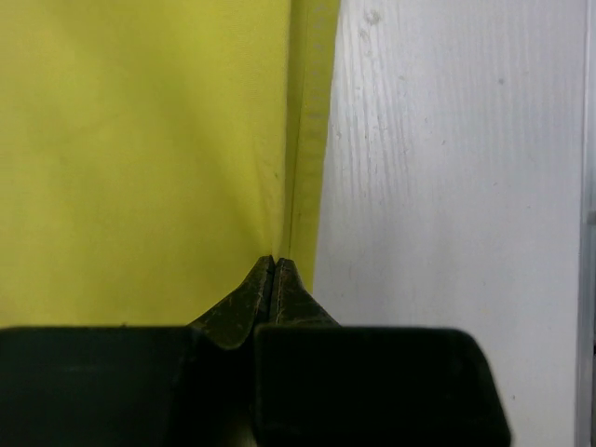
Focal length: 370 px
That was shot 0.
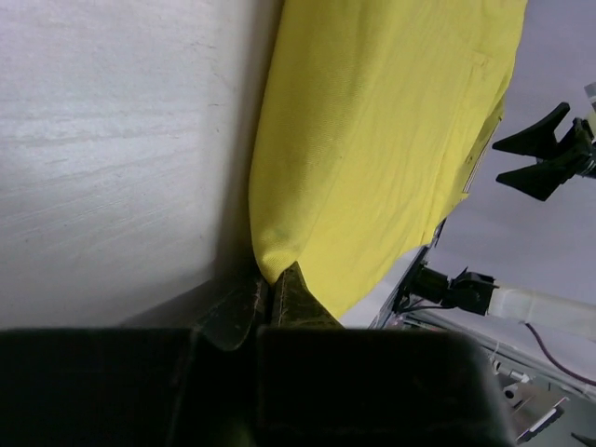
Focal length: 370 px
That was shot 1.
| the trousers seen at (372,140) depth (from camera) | 18.7 cm |
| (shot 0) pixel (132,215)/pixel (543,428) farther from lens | pixel (543,428) |
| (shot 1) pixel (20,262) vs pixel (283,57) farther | pixel (283,57) |
